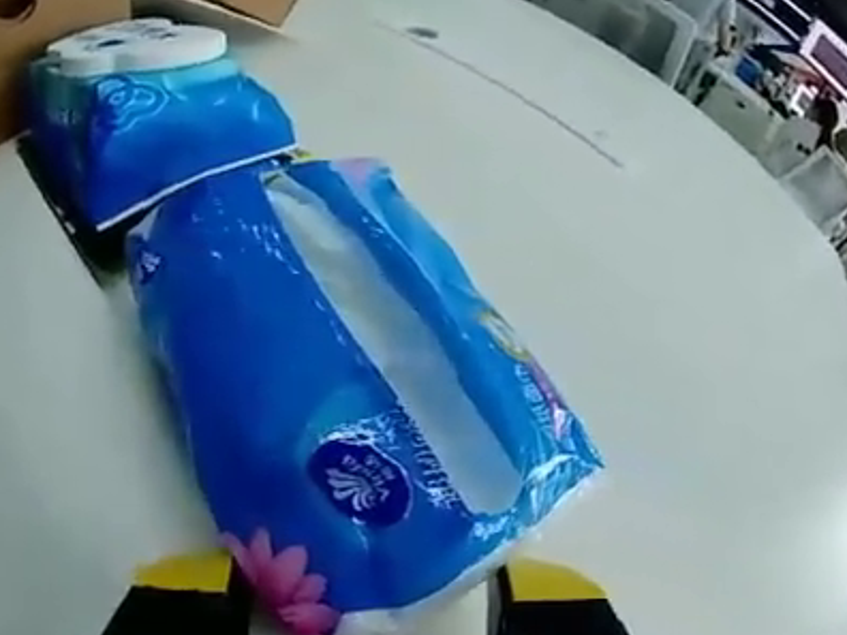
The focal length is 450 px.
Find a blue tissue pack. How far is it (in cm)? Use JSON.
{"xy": [379, 435], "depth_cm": 8.6}
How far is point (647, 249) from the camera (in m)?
0.251
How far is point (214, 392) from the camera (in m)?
0.095
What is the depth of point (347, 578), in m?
0.076
